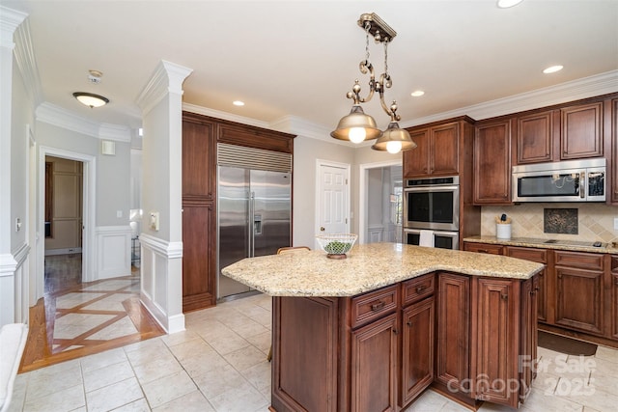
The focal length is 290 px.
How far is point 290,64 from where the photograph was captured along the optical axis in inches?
112

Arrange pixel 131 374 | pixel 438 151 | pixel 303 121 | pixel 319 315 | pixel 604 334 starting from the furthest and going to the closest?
1. pixel 303 121
2. pixel 438 151
3. pixel 604 334
4. pixel 131 374
5. pixel 319 315

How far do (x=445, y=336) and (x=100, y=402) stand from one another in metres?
2.35

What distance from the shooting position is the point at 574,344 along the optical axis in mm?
2781

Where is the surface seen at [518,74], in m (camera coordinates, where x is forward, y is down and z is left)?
(3.03, -1.37, -2.18)

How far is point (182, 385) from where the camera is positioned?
211cm

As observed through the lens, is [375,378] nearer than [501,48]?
Yes

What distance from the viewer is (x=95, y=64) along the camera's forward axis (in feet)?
9.33

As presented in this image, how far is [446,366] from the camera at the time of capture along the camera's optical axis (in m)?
1.98

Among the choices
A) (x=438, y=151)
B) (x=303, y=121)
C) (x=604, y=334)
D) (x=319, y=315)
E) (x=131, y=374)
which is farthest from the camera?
(x=303, y=121)

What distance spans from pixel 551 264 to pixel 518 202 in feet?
2.62

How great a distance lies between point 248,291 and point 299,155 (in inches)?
88.5

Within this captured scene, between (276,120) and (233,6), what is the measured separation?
2738 millimetres

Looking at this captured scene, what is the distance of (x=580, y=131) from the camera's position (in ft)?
9.90

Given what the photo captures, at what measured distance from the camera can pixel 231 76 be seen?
124 inches

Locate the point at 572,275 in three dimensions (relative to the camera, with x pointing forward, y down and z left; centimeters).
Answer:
(288, 69, -260)

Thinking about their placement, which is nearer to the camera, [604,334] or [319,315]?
[319,315]

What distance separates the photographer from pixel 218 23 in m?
2.22

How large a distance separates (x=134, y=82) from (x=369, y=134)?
2822 millimetres

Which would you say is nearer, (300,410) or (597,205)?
(300,410)

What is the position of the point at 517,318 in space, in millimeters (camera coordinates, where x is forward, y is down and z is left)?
(1752, 681, -1255)

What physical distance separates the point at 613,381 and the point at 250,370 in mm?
2763

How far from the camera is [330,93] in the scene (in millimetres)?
3562
